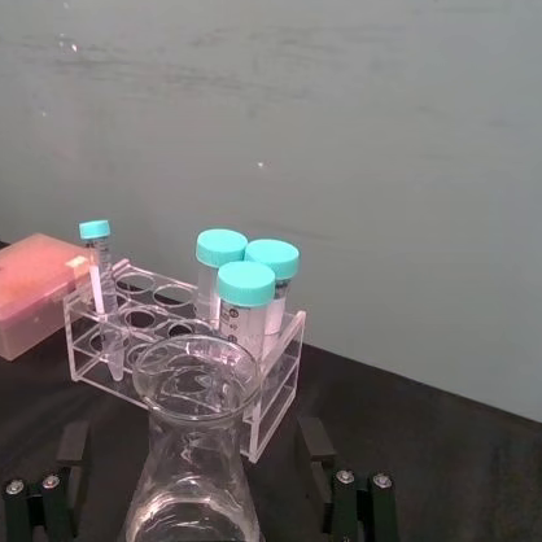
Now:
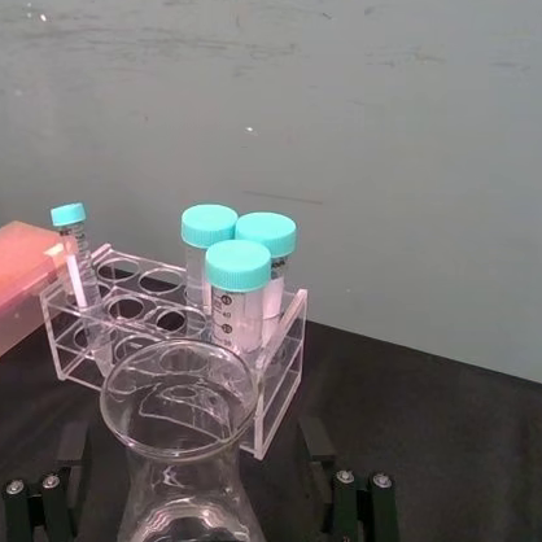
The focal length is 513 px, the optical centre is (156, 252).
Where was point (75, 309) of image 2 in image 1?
[95, 314]
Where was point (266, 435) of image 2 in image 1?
[261, 440]
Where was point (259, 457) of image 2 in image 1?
[253, 460]
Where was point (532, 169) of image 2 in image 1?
[521, 219]
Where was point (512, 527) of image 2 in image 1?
[478, 537]
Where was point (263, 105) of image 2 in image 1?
[275, 143]
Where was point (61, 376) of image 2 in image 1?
[75, 377]
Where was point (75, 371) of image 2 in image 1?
[88, 373]
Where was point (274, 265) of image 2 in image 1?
[277, 286]
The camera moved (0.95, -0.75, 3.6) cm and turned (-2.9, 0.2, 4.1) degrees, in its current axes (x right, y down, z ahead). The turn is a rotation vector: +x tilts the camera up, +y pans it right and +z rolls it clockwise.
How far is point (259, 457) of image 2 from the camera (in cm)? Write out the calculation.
Match in image 1: (253, 460)
Lens distortion: small
Corrected for the turn = (253, 460) rotated by (2.9, -0.2, -4.1) degrees = (263, 423)
Disparity in y = 423 - 457 = -34 px
Pixels from centre = 423 - 252 = 171 px
Depth = (focal length · move down - pixels from centre · move ahead) / disparity = (513 · (-0.75) - 171 · 3.6) / (-34) = (-384.75 - 615.6) / (-34) = -1000.35 / (-34) = 29.4 cm
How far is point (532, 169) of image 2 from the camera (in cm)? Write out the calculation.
Match in image 1: (521, 219)
Lens distortion: too large to triangulate
Depth by eye ≈ 51.1 cm
